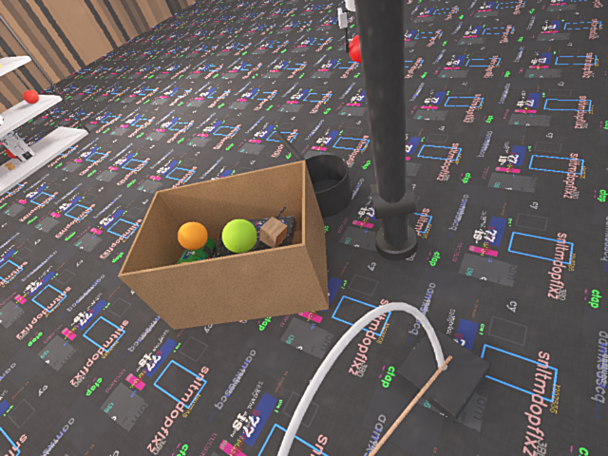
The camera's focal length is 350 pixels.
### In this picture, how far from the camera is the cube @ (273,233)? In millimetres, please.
752

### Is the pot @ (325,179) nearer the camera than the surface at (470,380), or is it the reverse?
surface at (470,380)

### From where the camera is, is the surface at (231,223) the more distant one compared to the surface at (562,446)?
Yes.

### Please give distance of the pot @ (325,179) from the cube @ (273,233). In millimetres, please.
394

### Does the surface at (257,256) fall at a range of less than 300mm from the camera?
No.

